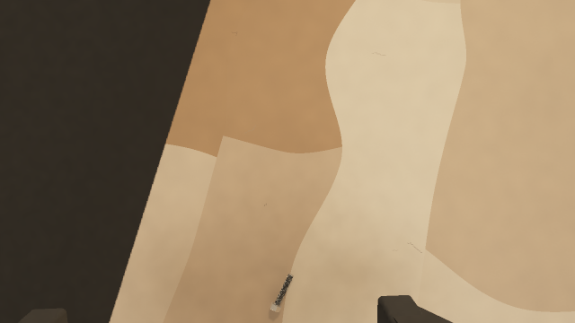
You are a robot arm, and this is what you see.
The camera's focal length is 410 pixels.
Query: How much distance separates the camera from the bolt @ column 281, row 294? Measure in cm.
Result: 19.6
Query: Say the depth of the surface at column 203, row 204. Measure in cm.
Result: 22.3
Query: Work out how far the surface at column 219, row 146 is from the camera's viewpoint. Measure in cm.
Result: 22.8
Query: Would you say the surface at column 482, row 234 lies more than 34 centimetres from where the camera is?
Result: No.
